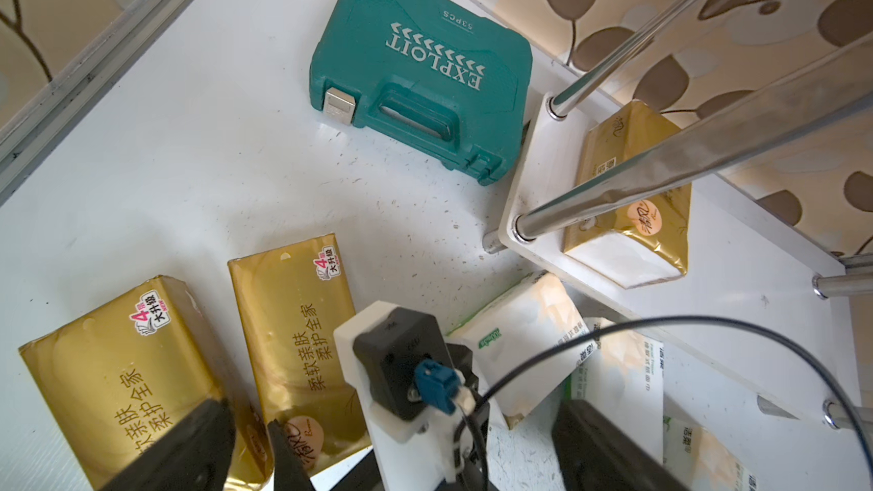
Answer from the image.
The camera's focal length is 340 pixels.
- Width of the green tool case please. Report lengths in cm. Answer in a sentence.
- My estimate is 23.6 centimetres.
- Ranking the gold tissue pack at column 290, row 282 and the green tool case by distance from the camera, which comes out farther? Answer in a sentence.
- The green tool case sits farther back.
